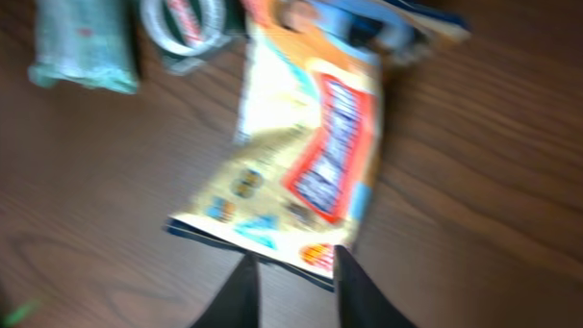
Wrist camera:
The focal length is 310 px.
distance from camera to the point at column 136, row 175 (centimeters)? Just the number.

28.2

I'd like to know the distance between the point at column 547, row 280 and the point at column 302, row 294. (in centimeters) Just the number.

18.7

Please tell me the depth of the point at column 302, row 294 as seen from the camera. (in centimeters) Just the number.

27.8

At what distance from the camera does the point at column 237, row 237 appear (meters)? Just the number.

0.206

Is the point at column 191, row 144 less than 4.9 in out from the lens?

no

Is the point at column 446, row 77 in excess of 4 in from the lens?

yes

